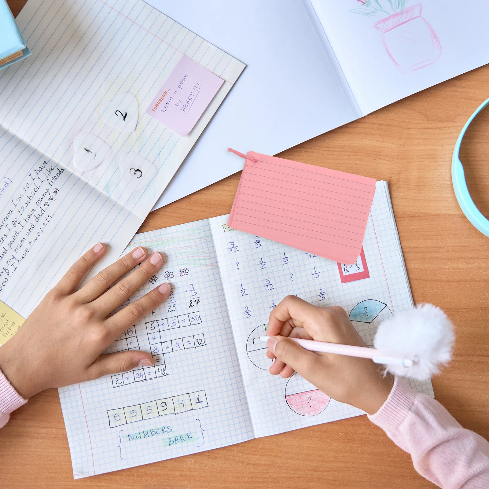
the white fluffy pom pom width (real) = 0.07 m
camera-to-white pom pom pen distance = 0.53 m
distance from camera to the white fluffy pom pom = 0.50 m
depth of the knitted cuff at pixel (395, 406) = 0.59 m
